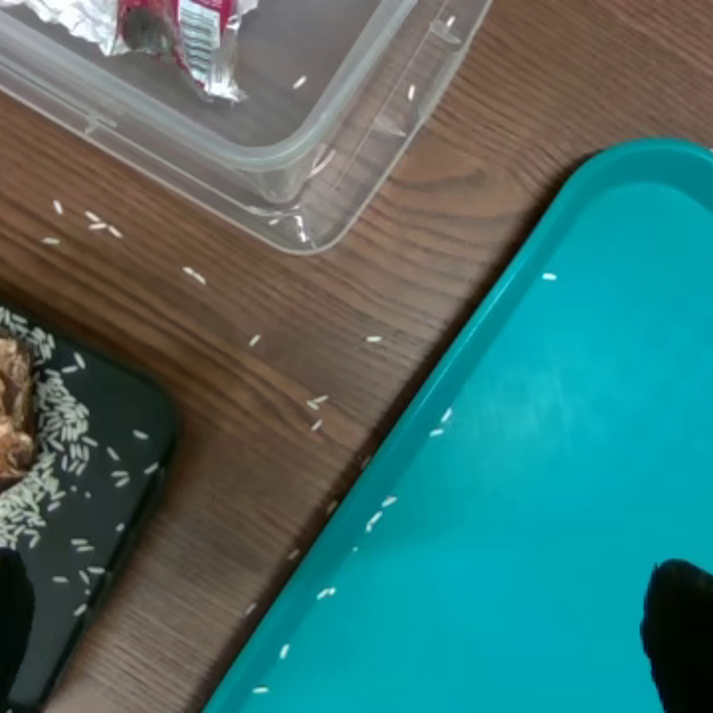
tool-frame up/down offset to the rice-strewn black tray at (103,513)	down: 0.106 m
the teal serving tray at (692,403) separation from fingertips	0.242 m
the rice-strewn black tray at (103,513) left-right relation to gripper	left
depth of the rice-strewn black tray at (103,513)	0.271 m
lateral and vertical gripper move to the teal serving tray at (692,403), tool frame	right: 0.154 m / down: 0.069 m
